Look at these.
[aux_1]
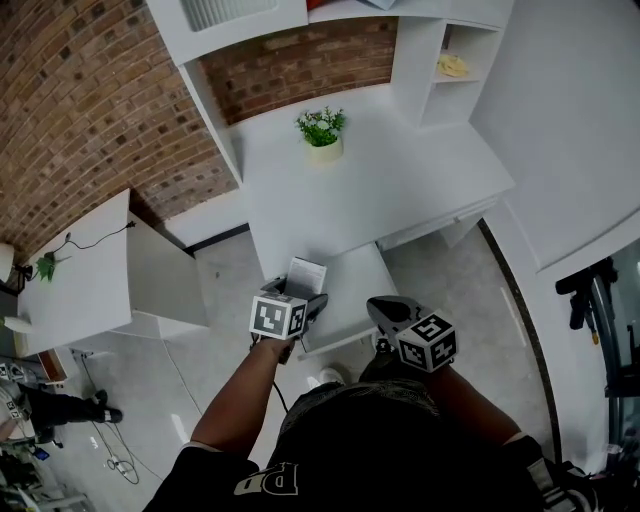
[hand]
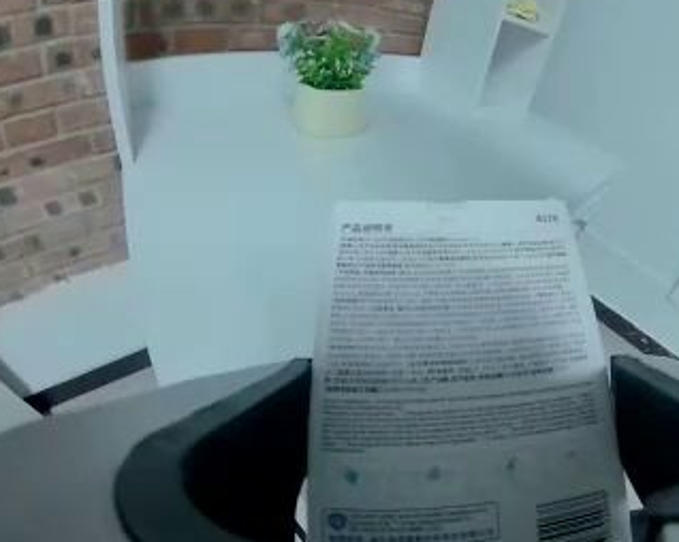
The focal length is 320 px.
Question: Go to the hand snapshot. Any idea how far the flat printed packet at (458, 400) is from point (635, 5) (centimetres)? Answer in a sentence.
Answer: As the crow flies, the flat printed packet at (458, 400) to point (635, 5) is 126.0 cm.

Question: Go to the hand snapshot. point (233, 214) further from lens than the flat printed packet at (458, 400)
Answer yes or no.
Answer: Yes

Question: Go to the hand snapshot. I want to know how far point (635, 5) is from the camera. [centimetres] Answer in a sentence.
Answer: Point (635, 5) lies at roughly 49.3 cm from the camera.

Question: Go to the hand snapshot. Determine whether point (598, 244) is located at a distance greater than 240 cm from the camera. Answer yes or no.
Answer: No

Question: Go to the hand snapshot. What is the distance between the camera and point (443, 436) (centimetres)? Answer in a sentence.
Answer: Measured from the camera, point (443, 436) is 8.7 cm away.

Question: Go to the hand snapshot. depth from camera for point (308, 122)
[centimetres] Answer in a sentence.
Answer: The camera is separated from point (308, 122) by 49.6 cm.

